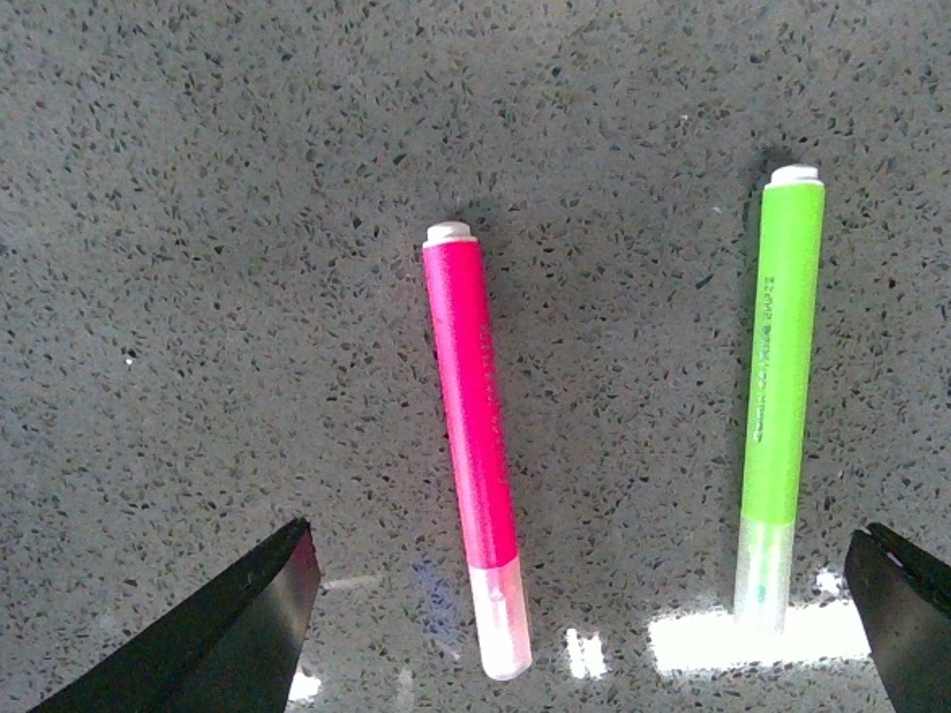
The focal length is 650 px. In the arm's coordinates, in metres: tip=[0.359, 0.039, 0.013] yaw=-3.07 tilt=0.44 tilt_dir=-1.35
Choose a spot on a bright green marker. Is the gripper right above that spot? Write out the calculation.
Bright green marker: at (776, 407)
Where the gripper would land: (566, 444)
Offset right in the image ≈ 0.056 m
Offset up in the image ≈ 0.013 m
Image right, in the arm's axes = (cos(yaw), sin(yaw)) = (cos(-3.07), sin(-3.07)) = (-0.997, -0.072)
Image up, in the arm's axes = (-sin(yaw), cos(yaw)) = (0.072, -0.997)
Move = offset right × image right + offset up × image up = 0.056 × (-0.997, -0.072) + 0.013 × (0.072, -0.997) = (-0.055, -0.017) m
Goal = tip + move = (0.359, 0.039) + (-0.055, -0.017) = (0.304, 0.022) m
Length of the move = √((-0.055)² + (-0.017)²) = 0.058 m
Lined up (within 0.02 m)? 0.058 ≥ 0.02, so no
